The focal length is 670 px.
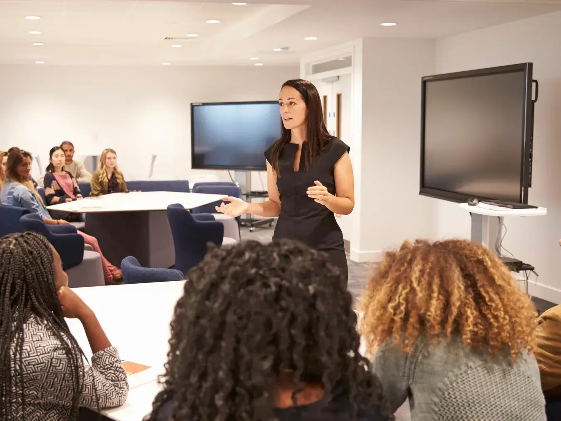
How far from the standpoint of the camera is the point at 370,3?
5.49 m

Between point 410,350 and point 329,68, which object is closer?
point 410,350

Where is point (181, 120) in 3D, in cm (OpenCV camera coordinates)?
(-188, -172, 1279)

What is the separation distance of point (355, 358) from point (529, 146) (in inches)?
169

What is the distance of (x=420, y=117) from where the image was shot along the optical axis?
7746 mm

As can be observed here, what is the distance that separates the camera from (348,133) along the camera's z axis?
879cm

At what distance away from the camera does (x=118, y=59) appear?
11436 mm

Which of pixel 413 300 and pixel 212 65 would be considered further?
pixel 212 65

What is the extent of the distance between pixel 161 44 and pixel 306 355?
9.19 metres

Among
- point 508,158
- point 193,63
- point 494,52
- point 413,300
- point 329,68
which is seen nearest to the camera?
point 413,300

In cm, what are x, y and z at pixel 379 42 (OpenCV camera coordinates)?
(111, -189, 752)

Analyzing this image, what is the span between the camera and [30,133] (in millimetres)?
12299

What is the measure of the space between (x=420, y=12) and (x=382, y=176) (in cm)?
231

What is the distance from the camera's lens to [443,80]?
619cm

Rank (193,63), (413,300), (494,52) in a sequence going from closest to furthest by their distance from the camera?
(413,300) < (494,52) < (193,63)

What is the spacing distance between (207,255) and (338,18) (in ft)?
18.0

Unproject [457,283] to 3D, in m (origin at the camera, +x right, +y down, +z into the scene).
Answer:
(0.37, 0.15, 1.39)

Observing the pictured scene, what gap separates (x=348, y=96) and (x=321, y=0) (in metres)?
3.35

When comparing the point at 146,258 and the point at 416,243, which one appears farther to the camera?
the point at 146,258

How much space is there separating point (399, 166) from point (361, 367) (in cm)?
679

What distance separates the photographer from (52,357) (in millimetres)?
1619

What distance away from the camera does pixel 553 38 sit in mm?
5760

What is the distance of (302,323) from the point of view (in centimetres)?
106
